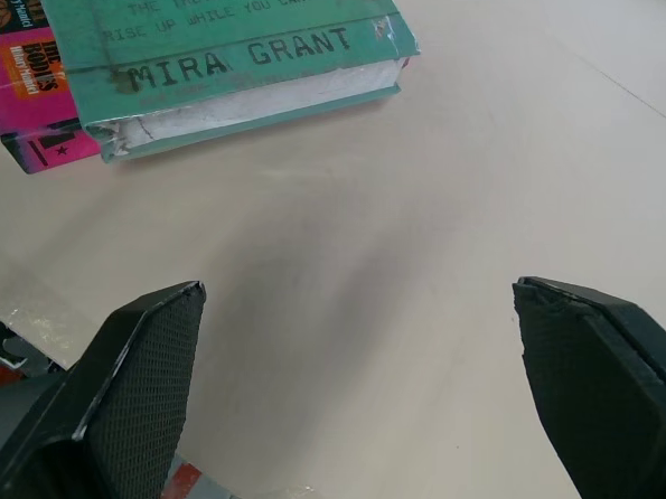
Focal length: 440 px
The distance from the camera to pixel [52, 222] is 0.184 m.
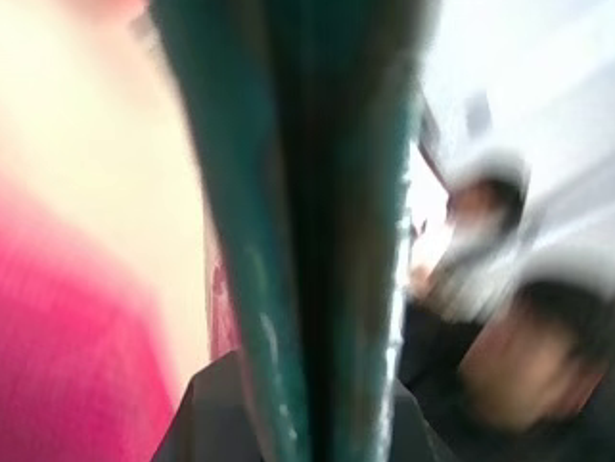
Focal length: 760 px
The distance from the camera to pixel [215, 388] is 0.074 m.
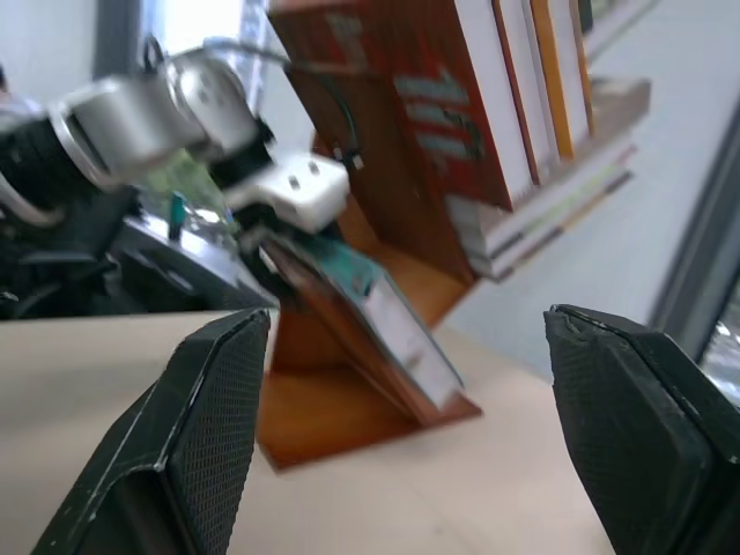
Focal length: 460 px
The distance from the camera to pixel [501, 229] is 0.406 m.
